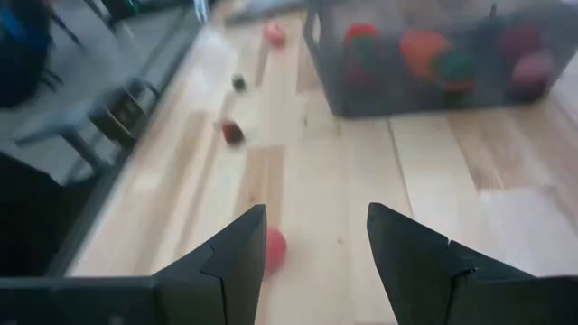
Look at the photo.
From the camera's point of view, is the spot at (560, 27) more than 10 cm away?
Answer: Yes
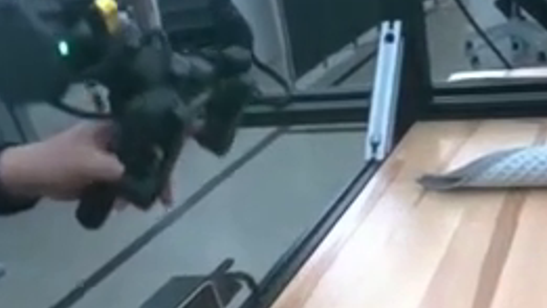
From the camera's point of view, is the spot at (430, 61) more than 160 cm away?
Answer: No
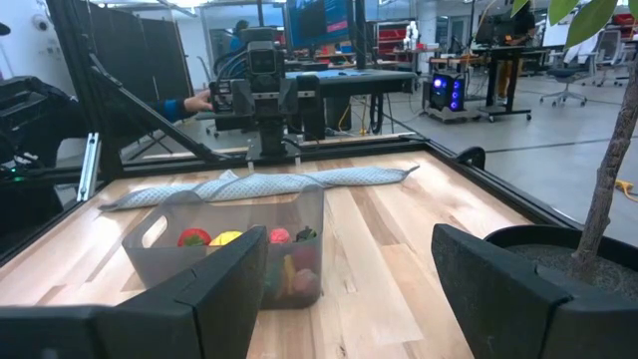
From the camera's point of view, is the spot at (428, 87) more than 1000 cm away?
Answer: No
